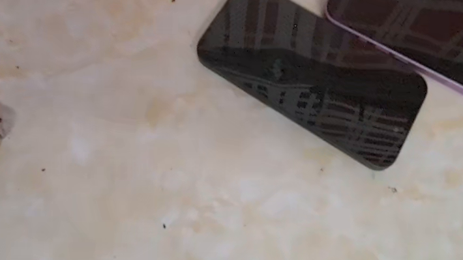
What does the black phone located at (347, 91) measure lengthwise?
~0.146 m.

How wide does the hand have to open to take the black phone located at (347, 91)?
~0.070 m.

Where along the depth axis is the black phone located at (347, 91), counting from the camera?
~0.291 m.

